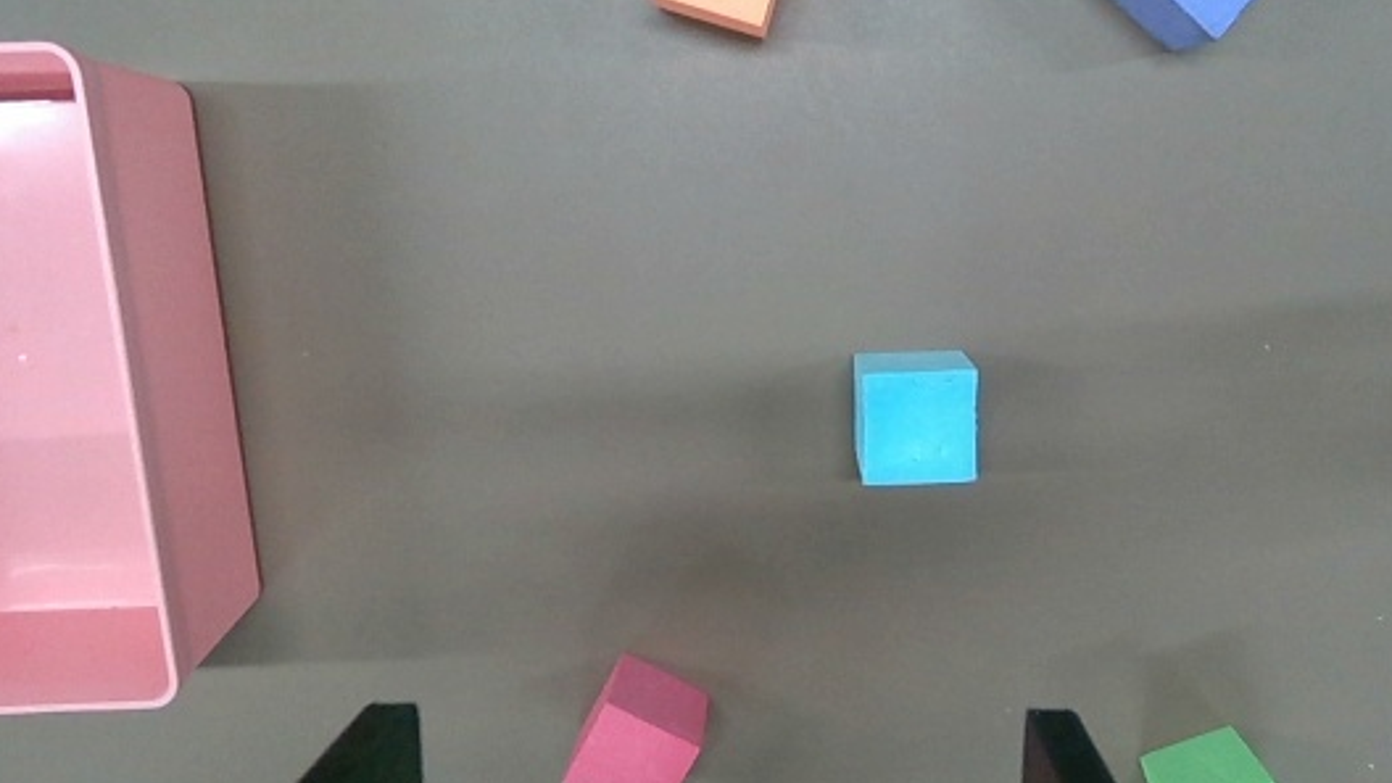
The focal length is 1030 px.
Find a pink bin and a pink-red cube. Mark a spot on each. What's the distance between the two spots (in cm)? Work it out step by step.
Pink bin: at (93, 507), depth ≈ 58.7 cm
Pink-red cube: at (644, 728), depth ≈ 55.6 cm
Gap across the image ≈ 34.4 cm
Depth gap = 58.7 - 55.6 = 3.1 cm
Total distance = √(gap across the image² + depth gap²) = √(34.4² + 3.1²) = 34.5 cm
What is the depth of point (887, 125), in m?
0.557
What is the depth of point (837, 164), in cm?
56.1
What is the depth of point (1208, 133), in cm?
56.1
